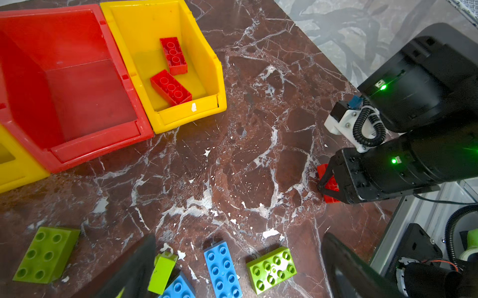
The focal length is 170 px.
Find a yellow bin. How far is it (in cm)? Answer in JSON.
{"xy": [142, 22], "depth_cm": 26.9}
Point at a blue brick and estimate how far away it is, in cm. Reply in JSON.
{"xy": [224, 280], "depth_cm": 21.4}
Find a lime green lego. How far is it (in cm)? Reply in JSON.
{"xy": [272, 268], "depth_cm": 23.0}
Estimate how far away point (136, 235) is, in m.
0.223
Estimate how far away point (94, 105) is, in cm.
26.1
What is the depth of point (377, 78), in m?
0.156
